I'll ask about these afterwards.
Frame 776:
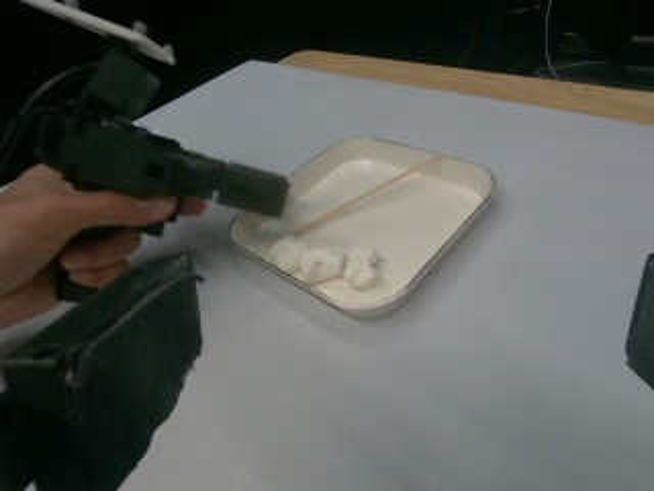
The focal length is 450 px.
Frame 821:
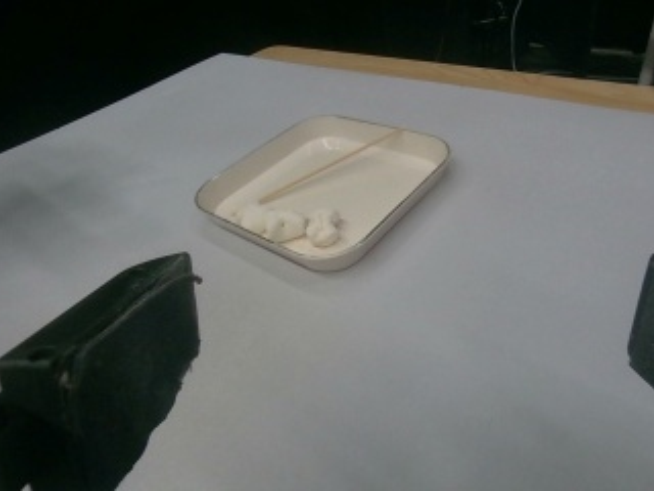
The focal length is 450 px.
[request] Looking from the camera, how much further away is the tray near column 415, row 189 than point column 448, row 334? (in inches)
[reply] 2.6 inches
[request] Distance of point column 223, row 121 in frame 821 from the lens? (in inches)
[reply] 18.7 inches
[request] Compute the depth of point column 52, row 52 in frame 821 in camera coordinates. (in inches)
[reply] 33.6 inches
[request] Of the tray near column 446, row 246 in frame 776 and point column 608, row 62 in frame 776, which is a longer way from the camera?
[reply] point column 608, row 62 in frame 776
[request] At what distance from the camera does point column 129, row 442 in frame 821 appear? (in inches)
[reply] 2.8 inches
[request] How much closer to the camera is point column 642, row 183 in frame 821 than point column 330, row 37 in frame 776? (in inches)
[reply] 38.7 inches
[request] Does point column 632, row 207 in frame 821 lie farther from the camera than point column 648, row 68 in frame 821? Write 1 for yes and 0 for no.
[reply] 0
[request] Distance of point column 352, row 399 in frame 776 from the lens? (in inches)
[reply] 8.7 inches
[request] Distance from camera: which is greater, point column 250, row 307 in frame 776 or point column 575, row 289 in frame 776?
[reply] point column 250, row 307 in frame 776
